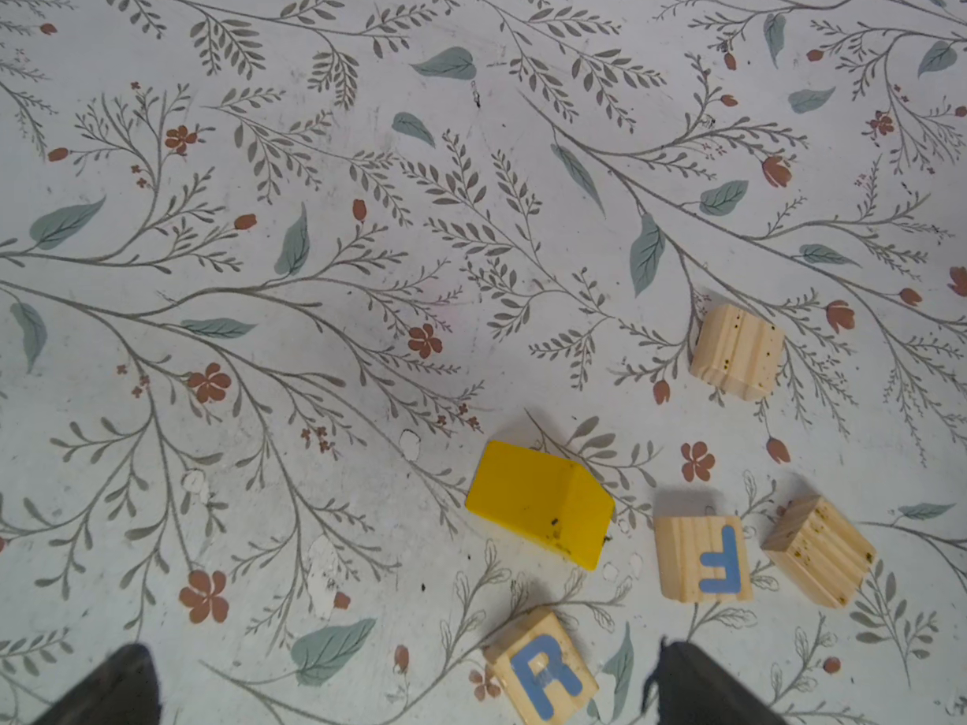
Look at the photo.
Distance from the claw tips to the yellow roof seen at [541, 504] is estimated at 113 millimetres.
